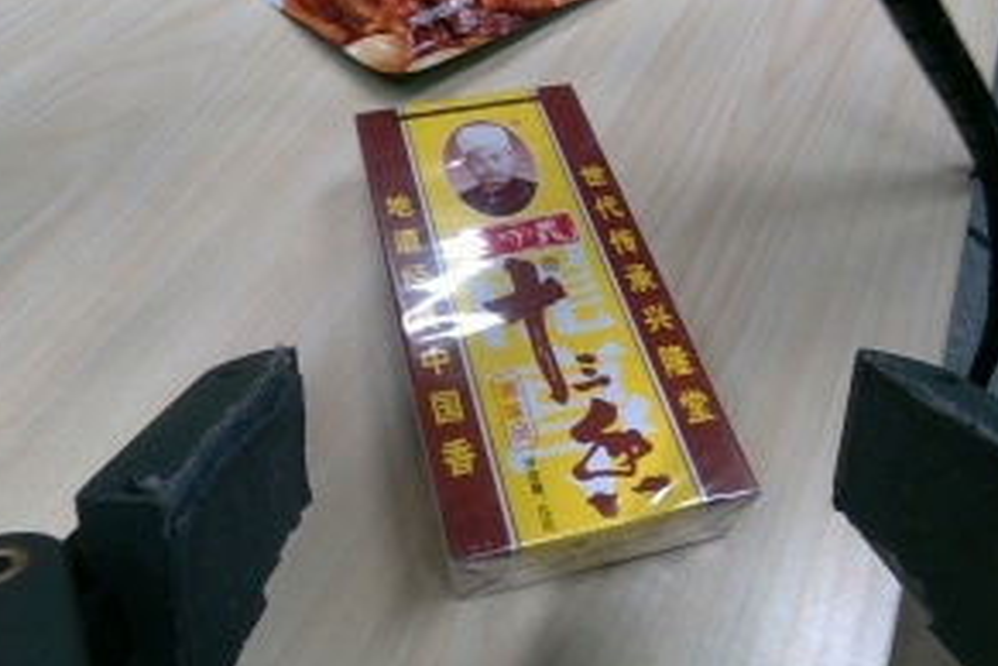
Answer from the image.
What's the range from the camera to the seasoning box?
15.4 cm.

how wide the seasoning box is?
5.7 cm.

